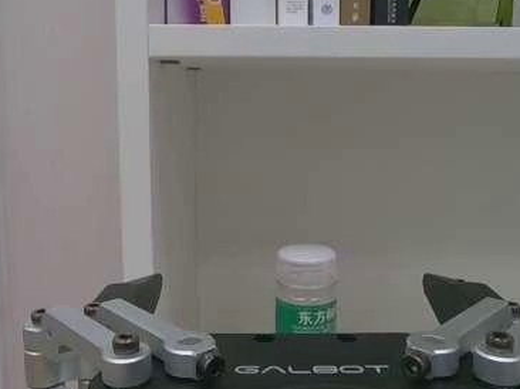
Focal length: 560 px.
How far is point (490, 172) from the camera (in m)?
0.570
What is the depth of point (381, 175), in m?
0.569
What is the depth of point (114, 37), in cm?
56.1
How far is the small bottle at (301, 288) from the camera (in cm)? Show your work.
True span ≈ 3.8 cm
Edges: (276, 288), (336, 288)
Span in pixels = 336 - 276 = 60 px
Depth = focal length * true span / span in pixels = 560 * 3.8 / 60 = 35.5 cm
